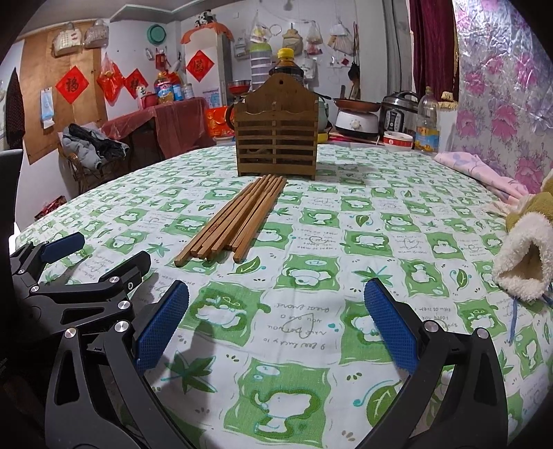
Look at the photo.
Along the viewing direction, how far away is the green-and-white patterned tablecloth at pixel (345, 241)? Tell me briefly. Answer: Looks like 187 mm.
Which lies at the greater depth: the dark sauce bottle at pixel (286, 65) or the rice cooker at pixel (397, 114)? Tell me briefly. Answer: The more distant is the rice cooker.
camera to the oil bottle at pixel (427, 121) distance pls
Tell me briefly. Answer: The depth is 617 mm.
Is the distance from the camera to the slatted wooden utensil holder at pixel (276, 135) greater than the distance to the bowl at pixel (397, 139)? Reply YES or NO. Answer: NO
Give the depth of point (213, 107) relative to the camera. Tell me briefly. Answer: Its depth is about 2276 mm.
